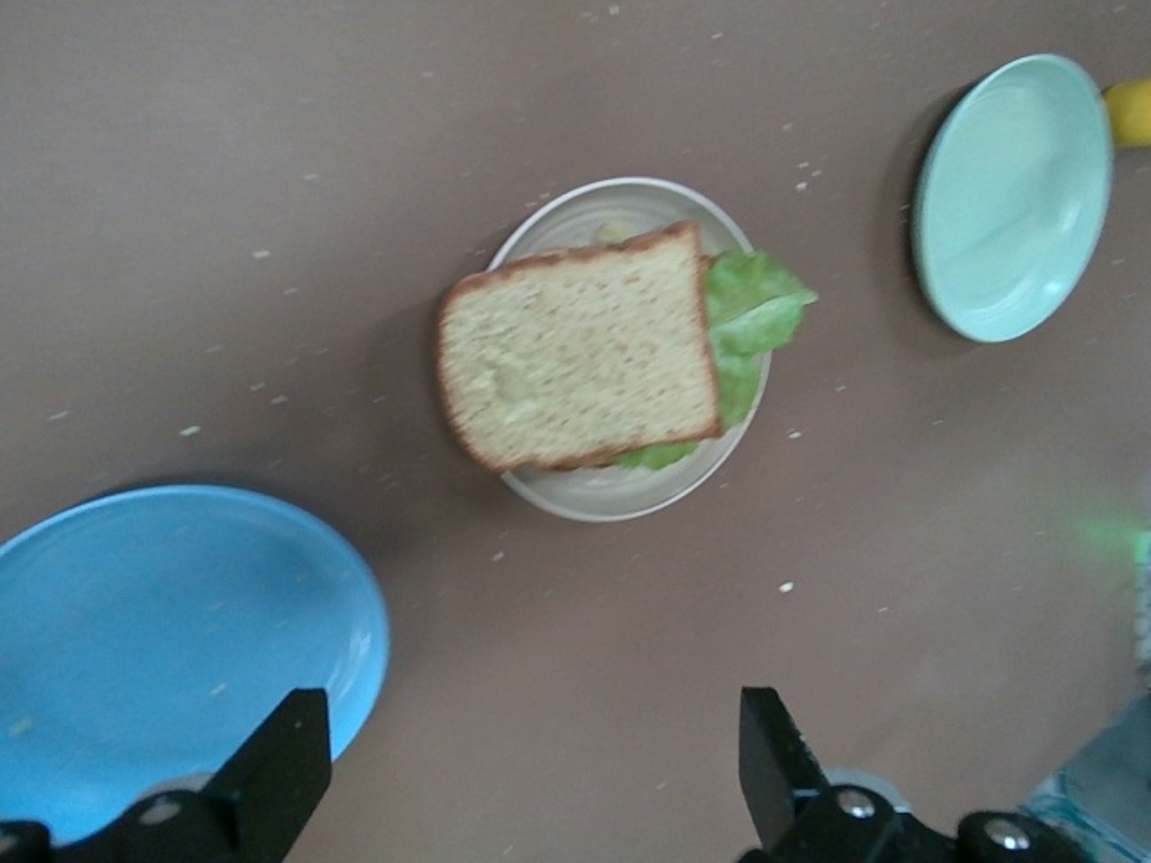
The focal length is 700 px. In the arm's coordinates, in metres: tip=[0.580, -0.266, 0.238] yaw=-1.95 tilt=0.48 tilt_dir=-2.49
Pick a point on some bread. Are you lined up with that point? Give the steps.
Bread: at (572, 355)
Spot straight below the gripper: (377, 425)
Offset right in the picture ≈ 0.098 m
Offset up in the picture ≈ 0.036 m
Picture right, in the arm's axes = (cos(yaw), sin(yaw)) = (cos(-1.95), sin(-1.95)) = (-0.370, -0.929)
Picture up, in the arm's axes = (-sin(yaw), cos(yaw)) = (0.929, -0.370)
Move = offset right × picture right + offset up × picture up = 0.098 × (-0.370, -0.929) + 0.036 × (0.929, -0.370) = (-0.003, -0.104) m
Target = tip + move = (0.580, -0.266) + (-0.003, -0.104) = (0.577, -0.370) m
Length of the move = √((-0.003)² + (-0.104)²) = 0.104 m
Lined up (within 0.02 m)? 0.104 ≥ 0.02, so no
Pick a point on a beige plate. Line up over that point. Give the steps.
Beige plate: at (637, 205)
Spot straight below the gripper: (377, 425)
Offset right in the picture ≈ 0.156 m
Offset up in the picture ≈ 0.109 m
Picture right, in the arm's axes = (cos(yaw), sin(yaw)) = (cos(-1.95), sin(-1.95)) = (-0.370, -0.929)
Picture up, in the arm's axes = (-sin(yaw), cos(yaw)) = (0.929, -0.370)
Move = offset right × picture right + offset up × picture up = 0.156 × (-0.370, -0.929) + 0.109 × (0.929, -0.370) = (0.044, -0.185) m
Target = tip + move = (0.580, -0.266) + (0.044, -0.185) = (0.624, -0.451) m
Length of the move = √(0.044² + (-0.185)²) = 0.190 m
Lined up before the move (within 0.02 m)? 0.190 ≥ 0.02, so no
